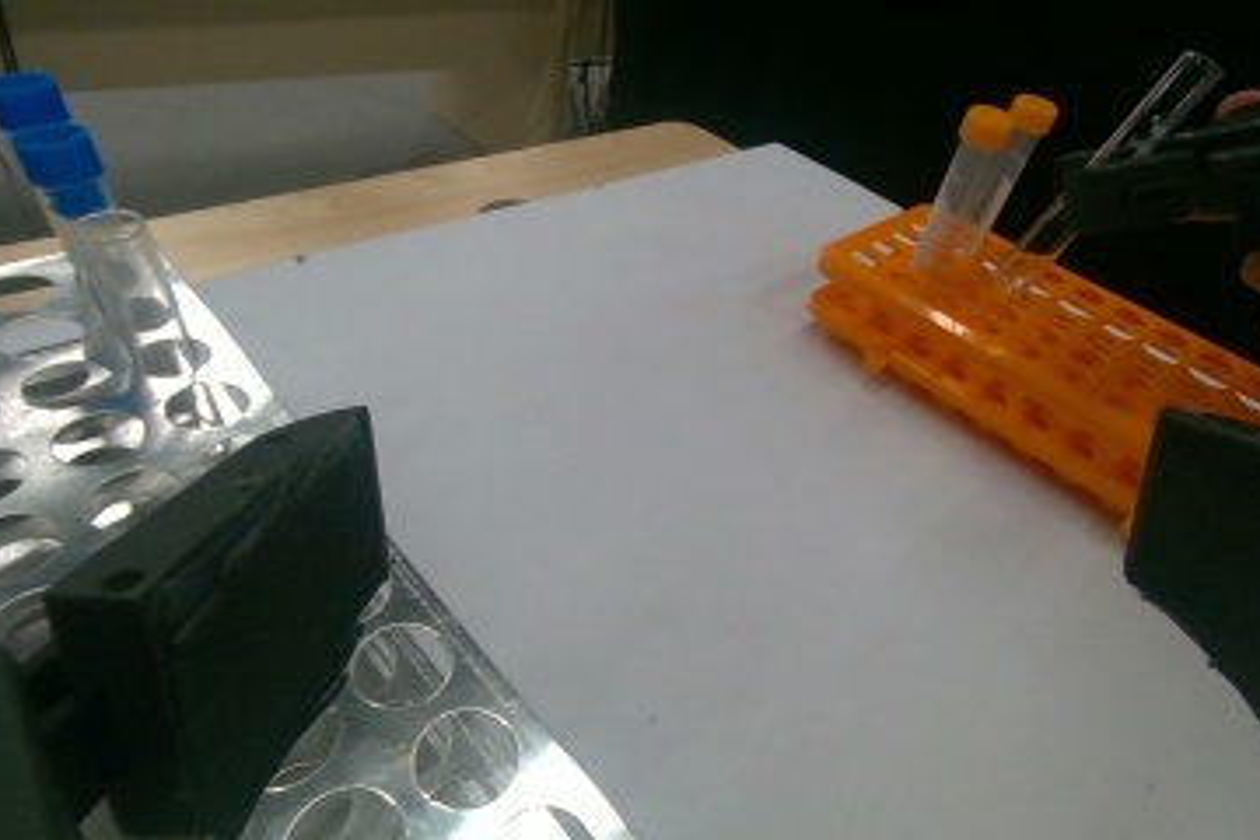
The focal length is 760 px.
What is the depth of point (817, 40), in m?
1.253
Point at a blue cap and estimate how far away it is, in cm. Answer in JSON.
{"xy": [22, 96], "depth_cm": 18.7}
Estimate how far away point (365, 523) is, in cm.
8.6
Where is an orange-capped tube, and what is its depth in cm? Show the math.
Pixel: (988, 127)
Edges: (940, 258), (995, 106)
Apparent size = √((995 - 940)² + (258 - 106)²) = 162 px
True size ≈ 7.2 cm
Distance from the camera = focal length × true size / apparent size = 760 × 7.2 / 162 = 33.8 cm
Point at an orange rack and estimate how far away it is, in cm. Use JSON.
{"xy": [1048, 358], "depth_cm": 34.6}
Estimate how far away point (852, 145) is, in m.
1.267
